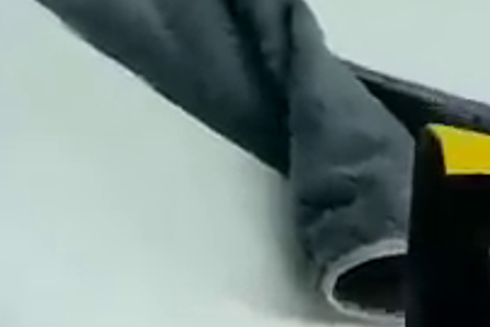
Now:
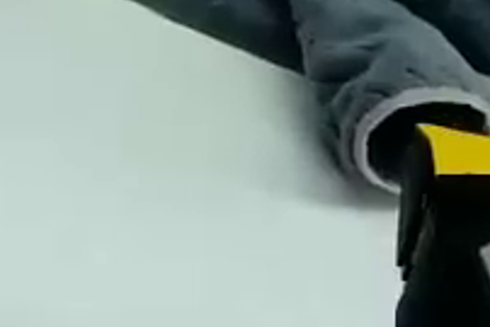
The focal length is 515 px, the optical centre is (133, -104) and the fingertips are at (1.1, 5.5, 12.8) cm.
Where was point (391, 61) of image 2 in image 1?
[374, 205]
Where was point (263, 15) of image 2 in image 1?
[257, 107]
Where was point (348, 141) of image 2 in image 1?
[318, 274]
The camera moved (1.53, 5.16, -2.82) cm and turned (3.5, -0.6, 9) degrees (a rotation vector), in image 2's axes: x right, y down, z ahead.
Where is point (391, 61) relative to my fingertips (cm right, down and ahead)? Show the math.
In image 1: (374, 205)
Lens distortion: too large to triangulate
Depth ≈ 19.1 cm
Right of the camera ≈ 11.0 cm
Down from the camera ≈ 7.0 cm
From the fingertips = (right, down, depth) − fingertips = (11.0, 7.0, 19.1) − (1.1, 5.5, 12.8) = (9.9, 1.5, 6.3) cm
Is that point where the fingertips would close? no
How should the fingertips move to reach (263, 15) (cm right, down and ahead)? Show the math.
In image 1: (257, 107)
Lens distortion: too large to triangulate
Depth ≈ 29.1 cm
Right of the camera ≈ 7.6 cm
Down from the camera ≈ 7.0 cm
From the fingertips = (right, down, depth) − fingertips = (7.6, 7.0, 29.1) − (1.1, 5.5, 12.8) = (6.5, 1.5, 16.3) cm
Is that point where the fingertips would close? no
